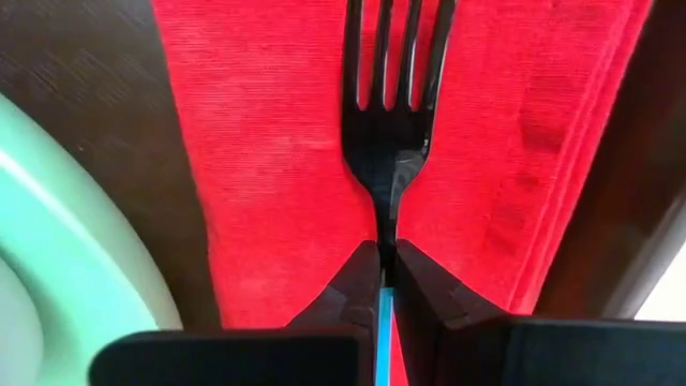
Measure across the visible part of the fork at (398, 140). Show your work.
True span ~ 2.4 cm
Endpoints: (342, 135), (430, 144)
Span in pixels = sqrt((430 - 342)**2 + (144 - 135)**2) = 88 px
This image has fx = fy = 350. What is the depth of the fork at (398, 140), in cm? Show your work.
Distance from the camera = focal length * true span / span in pixels = 350 * 2.4 / 88 = 9.5 cm
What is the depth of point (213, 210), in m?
0.11
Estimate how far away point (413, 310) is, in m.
0.07
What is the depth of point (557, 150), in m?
0.10
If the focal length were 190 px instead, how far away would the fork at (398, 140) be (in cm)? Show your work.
Distance from the camera = focal length * true span / span in pixels = 190 * 2.4 / 88 = 5.2 cm
